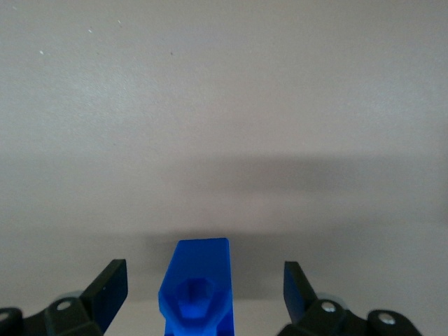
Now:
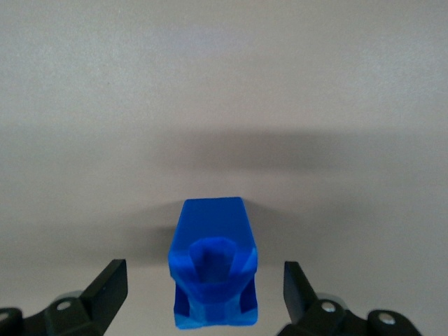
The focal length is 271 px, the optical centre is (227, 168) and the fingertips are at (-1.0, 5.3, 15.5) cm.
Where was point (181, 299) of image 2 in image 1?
[169, 331]
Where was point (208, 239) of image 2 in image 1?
[193, 278]
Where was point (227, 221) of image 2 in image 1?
[211, 262]
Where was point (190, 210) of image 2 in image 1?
[181, 251]
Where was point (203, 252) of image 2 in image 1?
[188, 288]
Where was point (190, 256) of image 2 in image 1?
[176, 294]
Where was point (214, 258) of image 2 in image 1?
[198, 293]
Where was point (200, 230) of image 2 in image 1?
[187, 271]
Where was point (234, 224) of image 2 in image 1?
[216, 265]
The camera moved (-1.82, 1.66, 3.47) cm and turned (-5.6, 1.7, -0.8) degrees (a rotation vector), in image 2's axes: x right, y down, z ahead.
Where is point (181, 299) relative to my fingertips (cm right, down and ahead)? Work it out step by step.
Same point in image 1: (169, 331)
Lens distortion: small
With the camera's turn undone = (169, 331) rotated by (5.6, -1.7, 0.8) degrees = (162, 297)
Disparity in x = 162 - 181 = -19 px
Pixels from centre = 162 - 227 = -65 px
Depth = (focal length × move right - pixels from centre × move ahead) / disparity = (271 × (-1.82) - (-65) × 3.47) / (-19) = (-493.22 - (-225.55)) / (-19) = -267.67 / (-19) = 14.1 cm
Right of the camera = (x - centre x) × depth / focal length = (181 - 227) × 14.1 / 271 = -2.4 cm
Down from the camera = (y - centre y) × depth / focal length = (299 - 168) × 14.1 / 271 = 6.8 cm
Offset = (right, down, depth) - fingertips = (-2.4, 6.8, 14.1) - (-1.0, 5.3, 15.5) = (-1.4, 1.5, -1.4) cm
Between the fingers? maybe
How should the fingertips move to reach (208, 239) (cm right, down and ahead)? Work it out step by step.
Same point in image 1: (193, 278)
Lens distortion: small
With the camera's turn undone = (193, 278) rotated by (5.6, -1.7, 0.8) degrees = (185, 248)
Disparity in x = 185 - 208 = -23 px
Pixels from centre = 185 - 227 = -42 px
Depth = (focal length × move right - pixels from centre × move ahead) / disparity = (271 × (-1.82) - (-42) × 3.47) / (-23) = (-493.22 - (-145.74)) / (-23) = -347.48 / (-23) = 15.1 cm
Right of the camera = (x - centre x) × depth / focal length = (208 - 227) × 15.1 / 271 = -1.1 cm
Down from the camera = (y - centre y) × depth / focal length = (239 - 168) × 15.1 / 271 = 4.0 cm
Offset = (right, down, depth) - fingertips = (-1.1, 4.0, 15.1) - (-1.0, 5.3, 15.5) = (-0.1, -1.3, -0.4) cm
Between the fingers? maybe
